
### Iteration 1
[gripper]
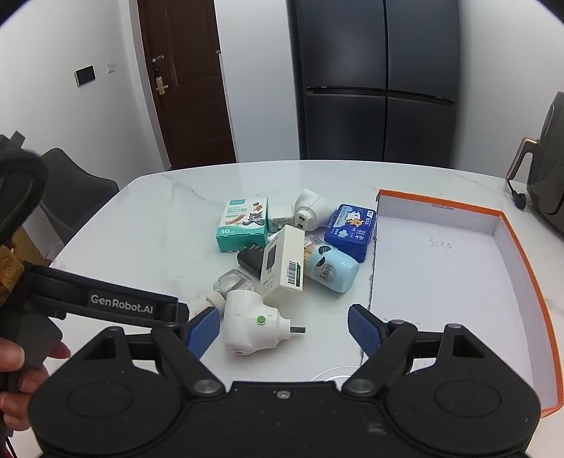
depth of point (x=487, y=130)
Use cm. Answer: About 84.8 cm
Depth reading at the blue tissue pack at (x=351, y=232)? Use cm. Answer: About 33.6 cm

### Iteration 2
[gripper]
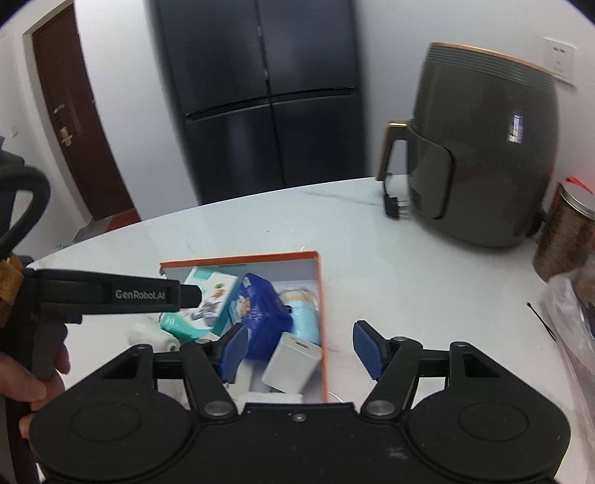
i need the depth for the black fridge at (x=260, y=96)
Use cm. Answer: About 105.1 cm
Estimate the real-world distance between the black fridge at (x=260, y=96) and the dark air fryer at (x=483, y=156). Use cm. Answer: About 105.0 cm
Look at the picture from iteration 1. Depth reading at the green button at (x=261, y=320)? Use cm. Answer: About 22.9 cm
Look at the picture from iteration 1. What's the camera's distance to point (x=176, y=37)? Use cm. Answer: About 154.8 cm
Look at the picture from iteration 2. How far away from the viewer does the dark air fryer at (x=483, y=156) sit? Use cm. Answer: About 27.8 cm
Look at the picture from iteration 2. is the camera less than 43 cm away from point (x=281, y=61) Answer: No
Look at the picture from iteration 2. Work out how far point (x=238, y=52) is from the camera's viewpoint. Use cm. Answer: About 90.1 cm
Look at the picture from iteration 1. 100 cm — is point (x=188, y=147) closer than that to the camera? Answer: No
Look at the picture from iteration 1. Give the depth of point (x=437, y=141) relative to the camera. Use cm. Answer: About 114.4 cm
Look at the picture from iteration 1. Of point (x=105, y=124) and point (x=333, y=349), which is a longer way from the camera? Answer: Point (x=105, y=124)
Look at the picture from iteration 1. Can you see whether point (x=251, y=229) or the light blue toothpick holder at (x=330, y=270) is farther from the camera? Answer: Point (x=251, y=229)
